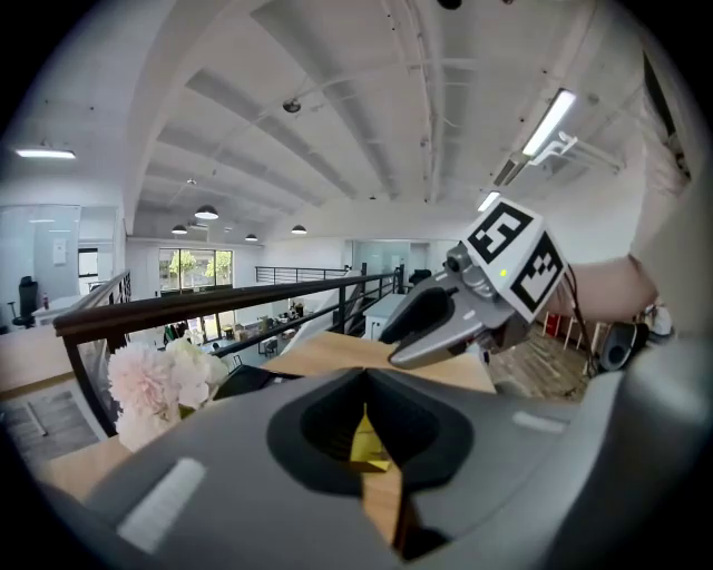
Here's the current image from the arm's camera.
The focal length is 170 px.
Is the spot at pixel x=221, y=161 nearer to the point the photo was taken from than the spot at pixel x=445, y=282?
no

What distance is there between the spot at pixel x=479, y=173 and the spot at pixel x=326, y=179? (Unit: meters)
4.02 meters

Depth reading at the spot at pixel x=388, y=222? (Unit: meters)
5.57 meters

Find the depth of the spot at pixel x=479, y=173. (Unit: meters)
3.05 meters

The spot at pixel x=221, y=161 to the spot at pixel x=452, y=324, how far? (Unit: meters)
5.05 meters

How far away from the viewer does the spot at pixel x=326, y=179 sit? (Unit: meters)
4.34 meters

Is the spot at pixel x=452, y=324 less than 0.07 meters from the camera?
no

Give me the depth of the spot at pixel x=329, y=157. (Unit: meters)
3.56 meters

